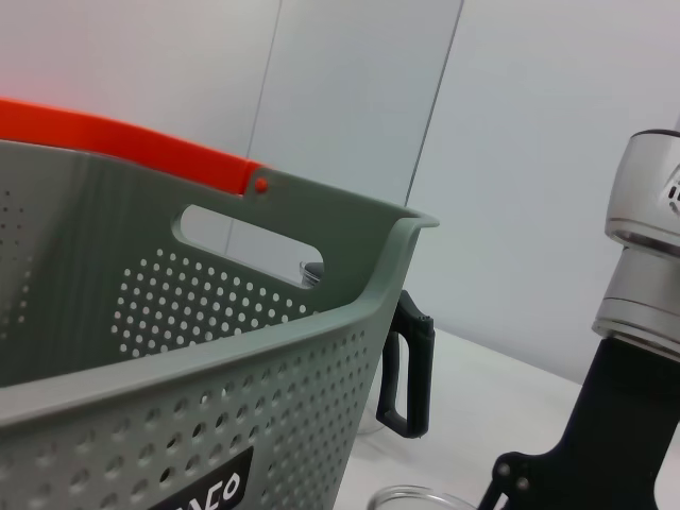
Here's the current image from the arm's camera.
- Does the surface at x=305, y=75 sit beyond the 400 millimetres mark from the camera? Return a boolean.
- true
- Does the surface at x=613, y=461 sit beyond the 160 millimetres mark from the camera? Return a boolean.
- true
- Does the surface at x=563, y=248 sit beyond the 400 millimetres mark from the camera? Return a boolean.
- true
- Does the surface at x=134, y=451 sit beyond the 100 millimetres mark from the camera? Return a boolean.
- true
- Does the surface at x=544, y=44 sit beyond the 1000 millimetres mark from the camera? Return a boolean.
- false
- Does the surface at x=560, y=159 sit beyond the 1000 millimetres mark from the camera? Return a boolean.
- false
